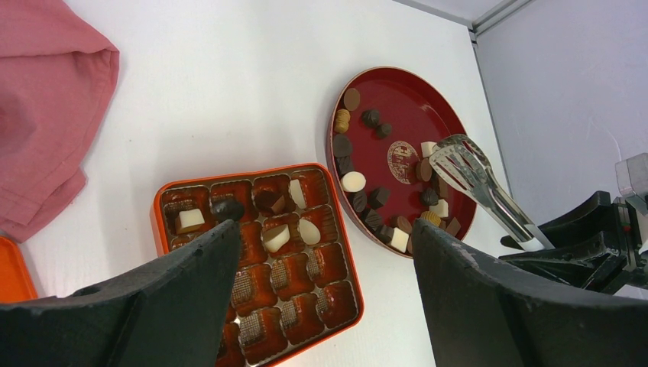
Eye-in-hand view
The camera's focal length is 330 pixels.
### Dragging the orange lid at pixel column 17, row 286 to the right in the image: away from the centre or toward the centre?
toward the centre

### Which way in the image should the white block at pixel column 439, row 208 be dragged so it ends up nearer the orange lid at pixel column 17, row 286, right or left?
left

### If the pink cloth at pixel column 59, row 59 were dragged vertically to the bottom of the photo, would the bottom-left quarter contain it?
yes

